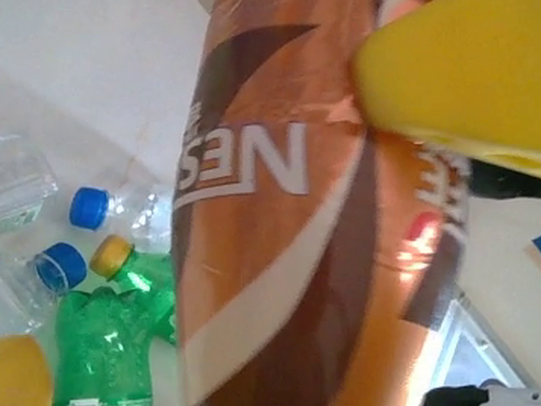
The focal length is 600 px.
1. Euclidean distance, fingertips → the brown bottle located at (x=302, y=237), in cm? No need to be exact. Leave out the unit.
2
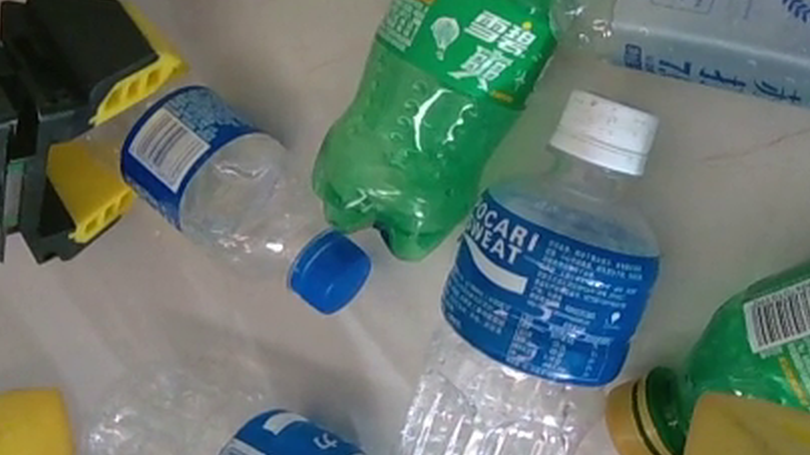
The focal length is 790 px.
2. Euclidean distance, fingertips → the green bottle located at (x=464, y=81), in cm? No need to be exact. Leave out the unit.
18
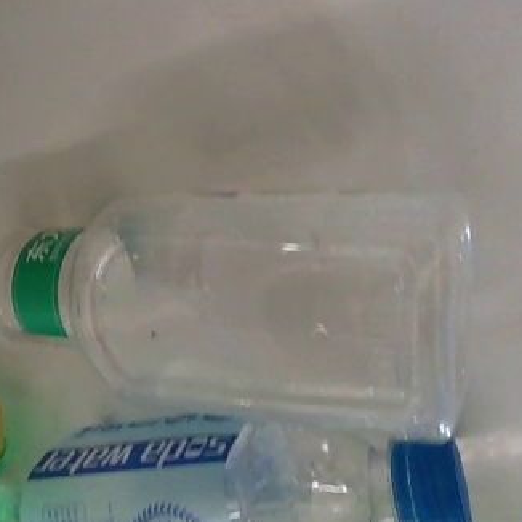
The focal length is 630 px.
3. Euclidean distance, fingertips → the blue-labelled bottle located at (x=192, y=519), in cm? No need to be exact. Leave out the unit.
10
